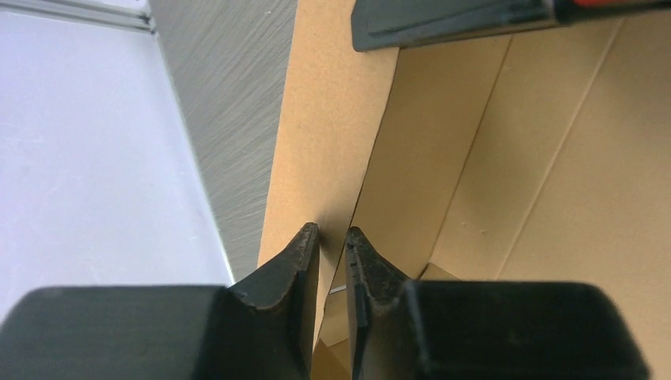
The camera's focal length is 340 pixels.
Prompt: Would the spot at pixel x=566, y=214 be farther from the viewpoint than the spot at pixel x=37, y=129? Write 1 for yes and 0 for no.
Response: 0

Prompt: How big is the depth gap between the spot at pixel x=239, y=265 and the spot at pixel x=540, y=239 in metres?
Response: 0.302 metres

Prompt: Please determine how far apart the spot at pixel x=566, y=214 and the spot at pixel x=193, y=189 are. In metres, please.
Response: 0.602 metres

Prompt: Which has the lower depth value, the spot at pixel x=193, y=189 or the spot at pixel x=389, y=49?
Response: the spot at pixel x=389, y=49

